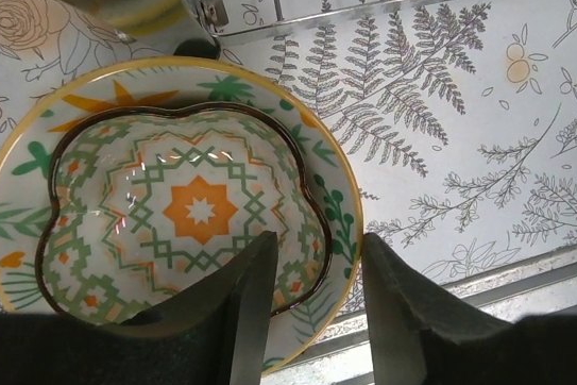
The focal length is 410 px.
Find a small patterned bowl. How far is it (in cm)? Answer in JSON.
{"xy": [160, 194], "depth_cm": 16.9}
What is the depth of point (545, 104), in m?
0.22
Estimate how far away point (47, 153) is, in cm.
13.0
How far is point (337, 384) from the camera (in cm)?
24.3
